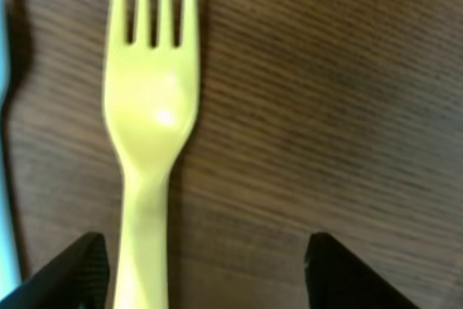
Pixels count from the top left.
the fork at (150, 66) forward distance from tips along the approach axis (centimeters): 3
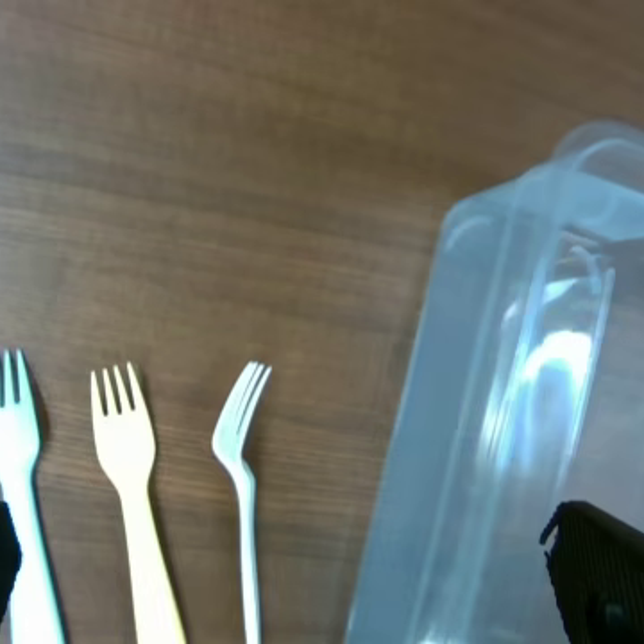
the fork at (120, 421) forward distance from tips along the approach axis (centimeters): 15
